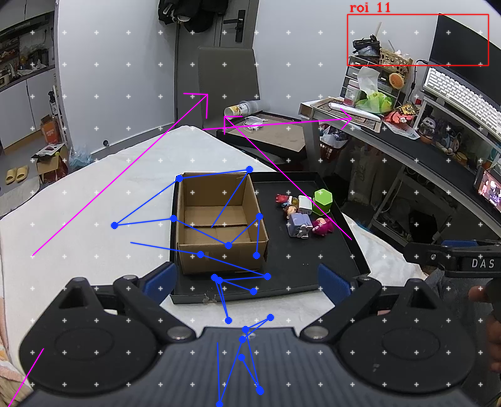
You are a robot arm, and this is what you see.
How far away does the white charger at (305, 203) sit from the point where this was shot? 0.591 m
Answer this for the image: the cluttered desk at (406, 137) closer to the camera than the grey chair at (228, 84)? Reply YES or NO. YES
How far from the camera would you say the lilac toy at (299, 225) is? 0.506 m
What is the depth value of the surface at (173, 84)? 1.636 m
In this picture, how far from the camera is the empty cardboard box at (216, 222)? 0.528 m
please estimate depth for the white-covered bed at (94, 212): 0.515 m
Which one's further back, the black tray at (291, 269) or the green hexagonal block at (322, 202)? the green hexagonal block
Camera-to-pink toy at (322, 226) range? 0.524 m
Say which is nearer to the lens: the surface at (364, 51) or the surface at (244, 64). the surface at (364, 51)
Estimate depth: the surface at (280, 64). 1.030 m
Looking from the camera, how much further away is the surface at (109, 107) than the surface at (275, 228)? 0.801 m
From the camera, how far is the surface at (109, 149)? 1.511 m
